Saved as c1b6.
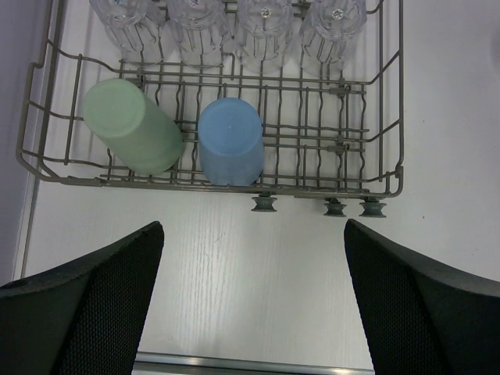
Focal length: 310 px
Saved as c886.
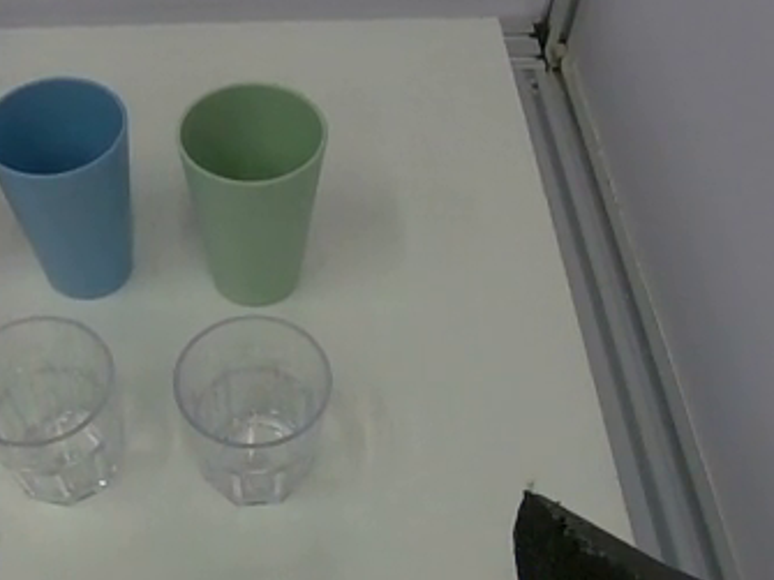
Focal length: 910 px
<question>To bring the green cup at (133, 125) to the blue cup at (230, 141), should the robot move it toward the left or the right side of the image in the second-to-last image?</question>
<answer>Right.</answer>
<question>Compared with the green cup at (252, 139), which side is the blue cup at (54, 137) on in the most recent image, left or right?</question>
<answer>Left.</answer>
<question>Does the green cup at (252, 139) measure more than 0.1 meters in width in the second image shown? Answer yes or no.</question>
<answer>No.</answer>
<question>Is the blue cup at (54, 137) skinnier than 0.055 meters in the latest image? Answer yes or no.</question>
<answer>No.</answer>
